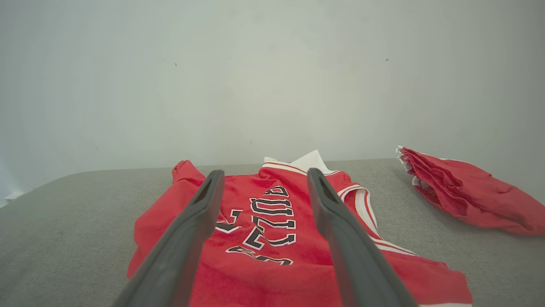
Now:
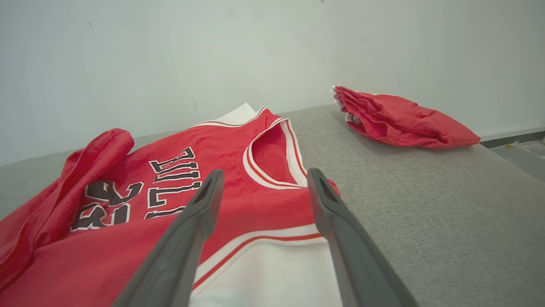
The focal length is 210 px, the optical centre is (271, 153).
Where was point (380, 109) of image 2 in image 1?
[458, 184]
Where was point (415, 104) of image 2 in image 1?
[489, 175]
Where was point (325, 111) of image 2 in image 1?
[385, 167]
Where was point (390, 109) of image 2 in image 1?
[467, 184]
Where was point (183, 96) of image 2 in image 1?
[243, 131]
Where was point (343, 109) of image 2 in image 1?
[410, 171]
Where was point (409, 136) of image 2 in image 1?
[488, 216]
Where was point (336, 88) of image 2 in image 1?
[404, 150]
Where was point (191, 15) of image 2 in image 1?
[263, 64]
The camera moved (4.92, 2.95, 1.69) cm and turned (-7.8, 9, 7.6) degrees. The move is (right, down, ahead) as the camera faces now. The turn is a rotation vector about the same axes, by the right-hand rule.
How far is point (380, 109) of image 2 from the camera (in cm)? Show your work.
Same point in image 1: (458, 184)
Lens distortion: too large to triangulate
Depth by eye ≈ 26.5 cm
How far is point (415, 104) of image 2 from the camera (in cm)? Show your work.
Same point in image 1: (489, 175)
Lens distortion: too large to triangulate
Depth by eye ≈ 35.6 cm
